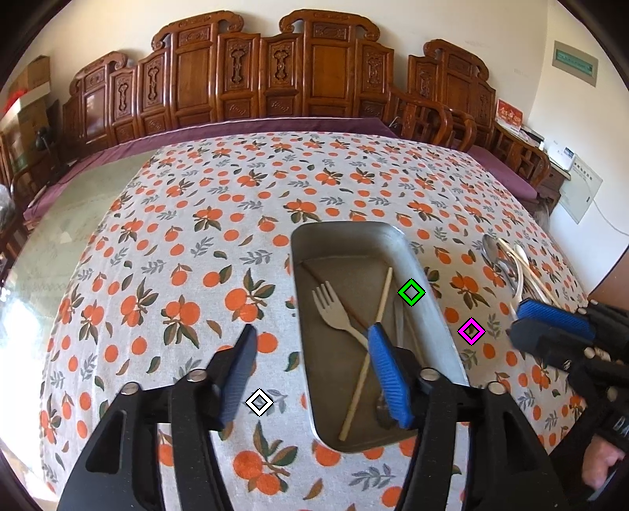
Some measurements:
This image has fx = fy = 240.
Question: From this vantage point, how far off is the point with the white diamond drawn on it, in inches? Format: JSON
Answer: {"estimate_in": 7.0}

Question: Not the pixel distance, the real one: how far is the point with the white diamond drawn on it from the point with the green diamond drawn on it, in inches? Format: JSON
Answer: {"estimate_in": 7.1}

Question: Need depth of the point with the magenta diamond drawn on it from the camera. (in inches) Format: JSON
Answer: {"estimate_in": 9.1}

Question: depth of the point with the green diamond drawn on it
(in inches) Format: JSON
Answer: {"estimate_in": 9.2}

